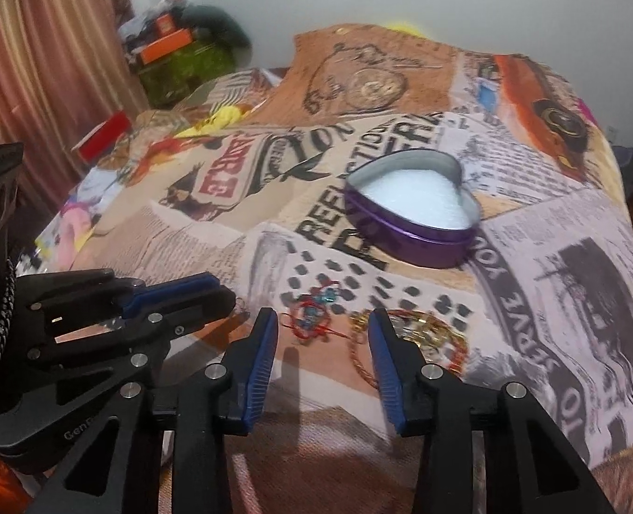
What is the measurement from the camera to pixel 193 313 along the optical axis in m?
0.129

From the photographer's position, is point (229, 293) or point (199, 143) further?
point (199, 143)

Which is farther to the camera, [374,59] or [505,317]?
[374,59]

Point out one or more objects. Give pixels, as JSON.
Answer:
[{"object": "red thread charm", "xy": [312, 316]}]

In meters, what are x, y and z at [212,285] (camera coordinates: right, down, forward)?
(-0.057, 0.016, 0.152)

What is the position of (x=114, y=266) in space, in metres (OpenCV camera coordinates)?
(-0.188, 0.011, 0.221)

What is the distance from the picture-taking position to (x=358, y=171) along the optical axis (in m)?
0.204

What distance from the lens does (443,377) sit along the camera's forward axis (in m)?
0.073

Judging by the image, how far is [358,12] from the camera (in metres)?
0.990

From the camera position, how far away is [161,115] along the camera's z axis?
82.4 centimetres

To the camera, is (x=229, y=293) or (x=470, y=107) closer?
(x=229, y=293)

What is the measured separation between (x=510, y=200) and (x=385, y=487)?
23.2cm

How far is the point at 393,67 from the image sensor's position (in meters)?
0.487

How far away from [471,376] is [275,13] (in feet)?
5.590

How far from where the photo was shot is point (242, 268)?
7.23 inches

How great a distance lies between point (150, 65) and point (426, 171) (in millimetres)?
1632

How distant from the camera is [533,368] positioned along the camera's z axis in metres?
0.117

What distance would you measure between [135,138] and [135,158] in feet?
0.390
